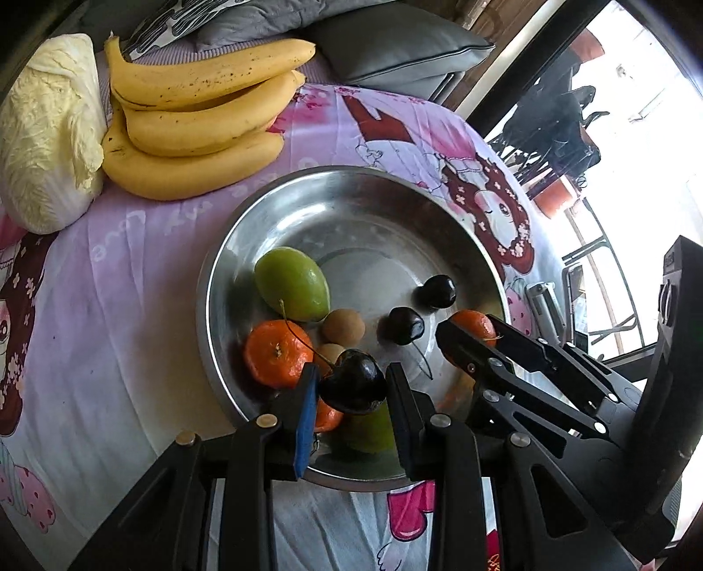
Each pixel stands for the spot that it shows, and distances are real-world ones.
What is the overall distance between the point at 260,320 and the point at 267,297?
0.021m

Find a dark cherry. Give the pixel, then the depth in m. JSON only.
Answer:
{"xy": [354, 387], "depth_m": 0.106}

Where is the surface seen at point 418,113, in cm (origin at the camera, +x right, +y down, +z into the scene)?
(11.1, -30.4, 34.7)

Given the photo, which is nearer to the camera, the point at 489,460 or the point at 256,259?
the point at 489,460

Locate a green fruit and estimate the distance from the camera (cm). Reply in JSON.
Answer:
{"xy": [292, 283], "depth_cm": 15.5}

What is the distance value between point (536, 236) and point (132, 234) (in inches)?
19.02

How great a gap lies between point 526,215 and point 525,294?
0.483ft

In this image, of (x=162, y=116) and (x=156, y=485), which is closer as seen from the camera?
(x=156, y=485)

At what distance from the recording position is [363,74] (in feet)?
1.059

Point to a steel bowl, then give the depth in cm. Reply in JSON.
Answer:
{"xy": [220, 281], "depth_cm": 14.7}

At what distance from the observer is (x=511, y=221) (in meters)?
0.310

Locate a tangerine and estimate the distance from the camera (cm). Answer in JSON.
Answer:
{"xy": [275, 354], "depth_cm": 13.8}

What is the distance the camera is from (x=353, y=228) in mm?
221

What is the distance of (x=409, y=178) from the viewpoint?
0.269m

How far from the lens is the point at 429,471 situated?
64 millimetres

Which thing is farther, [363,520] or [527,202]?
[527,202]

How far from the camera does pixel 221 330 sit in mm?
142

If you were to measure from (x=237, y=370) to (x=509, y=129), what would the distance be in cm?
124.3

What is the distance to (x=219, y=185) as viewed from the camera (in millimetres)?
190

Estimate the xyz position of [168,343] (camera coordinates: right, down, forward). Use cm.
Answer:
(-11.8, 2.7, 14.4)

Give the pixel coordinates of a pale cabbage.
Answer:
[46,132]

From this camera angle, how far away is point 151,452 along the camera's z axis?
0.378 ft
